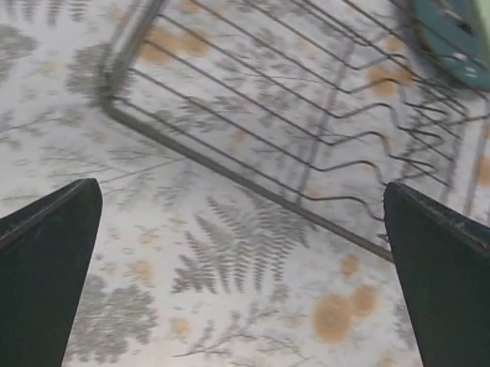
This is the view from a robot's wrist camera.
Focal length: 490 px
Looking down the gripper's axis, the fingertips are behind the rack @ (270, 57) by 30.2 centimetres.
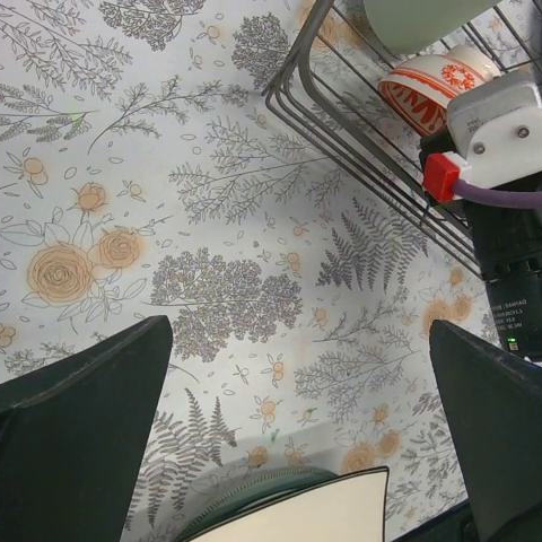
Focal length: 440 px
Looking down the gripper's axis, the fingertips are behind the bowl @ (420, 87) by 22.9 centimetres.
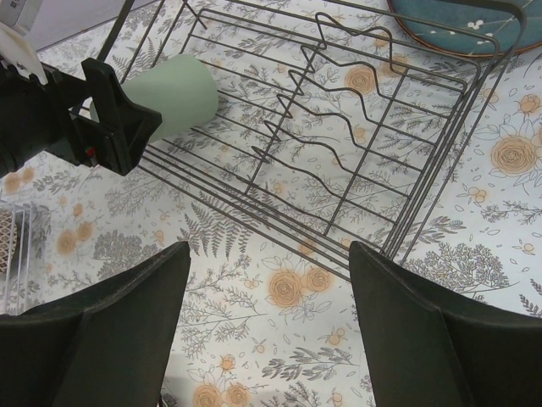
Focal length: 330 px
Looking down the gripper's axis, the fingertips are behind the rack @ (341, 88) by 28.9 centimetres.
